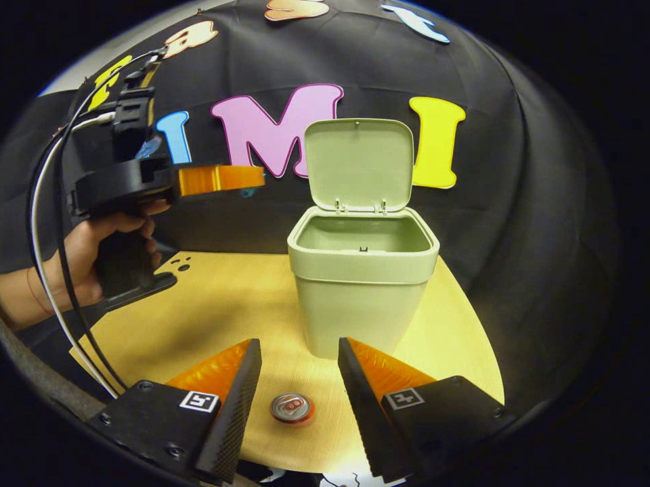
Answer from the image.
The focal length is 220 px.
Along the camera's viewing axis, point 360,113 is 44 cm out.
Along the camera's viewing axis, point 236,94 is 40 cm out.
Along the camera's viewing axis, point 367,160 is 35 cm out.
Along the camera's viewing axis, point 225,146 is 50 cm out.
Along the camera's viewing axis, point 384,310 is 28 cm out.
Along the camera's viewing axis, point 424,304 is 50 cm out.
